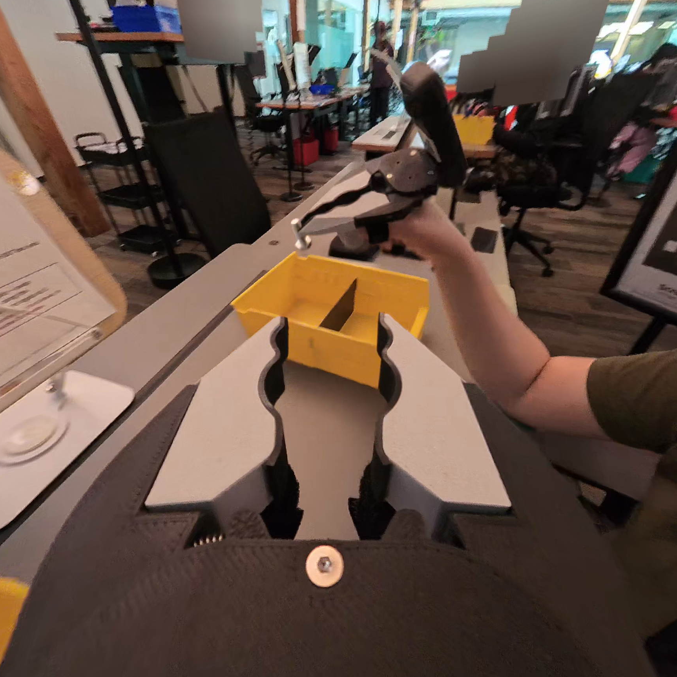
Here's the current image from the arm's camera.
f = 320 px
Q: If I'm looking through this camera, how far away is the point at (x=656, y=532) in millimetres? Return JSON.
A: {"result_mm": 314}
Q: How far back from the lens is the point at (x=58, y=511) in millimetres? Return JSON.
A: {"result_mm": 361}
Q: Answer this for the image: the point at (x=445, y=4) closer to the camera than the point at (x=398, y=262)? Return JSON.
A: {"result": false}
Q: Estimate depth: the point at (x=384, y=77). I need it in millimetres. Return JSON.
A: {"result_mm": 5047}
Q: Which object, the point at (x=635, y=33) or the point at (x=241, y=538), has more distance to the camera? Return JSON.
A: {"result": "point at (x=635, y=33)"}
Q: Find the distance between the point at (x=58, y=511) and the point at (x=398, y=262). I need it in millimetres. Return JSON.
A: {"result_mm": 862}
